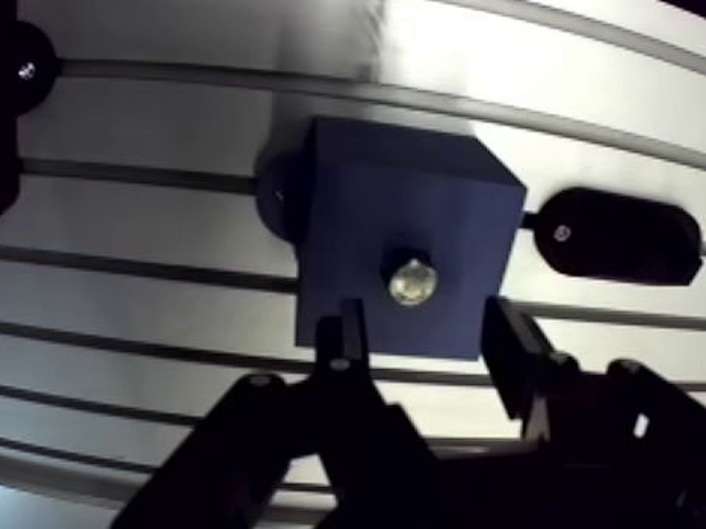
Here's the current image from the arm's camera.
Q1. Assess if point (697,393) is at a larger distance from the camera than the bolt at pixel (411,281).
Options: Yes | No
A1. Yes

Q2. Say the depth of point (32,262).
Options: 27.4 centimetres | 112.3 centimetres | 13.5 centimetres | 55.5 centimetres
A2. 27.4 centimetres

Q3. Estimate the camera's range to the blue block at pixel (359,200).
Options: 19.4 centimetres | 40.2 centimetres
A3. 19.4 centimetres

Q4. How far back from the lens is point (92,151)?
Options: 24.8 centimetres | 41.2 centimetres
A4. 24.8 centimetres

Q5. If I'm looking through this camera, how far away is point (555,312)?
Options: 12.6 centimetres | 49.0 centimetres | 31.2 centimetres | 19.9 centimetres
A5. 31.2 centimetres

